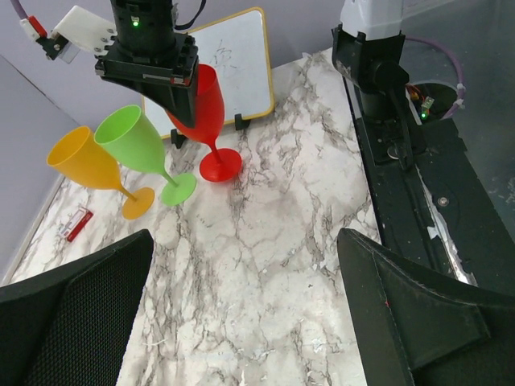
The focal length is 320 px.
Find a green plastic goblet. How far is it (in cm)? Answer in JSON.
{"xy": [127, 136], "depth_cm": 44.0}
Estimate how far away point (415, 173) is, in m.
0.41
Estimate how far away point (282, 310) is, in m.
0.38
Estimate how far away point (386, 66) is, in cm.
38.1
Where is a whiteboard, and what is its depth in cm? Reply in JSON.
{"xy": [233, 44], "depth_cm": 60.7}
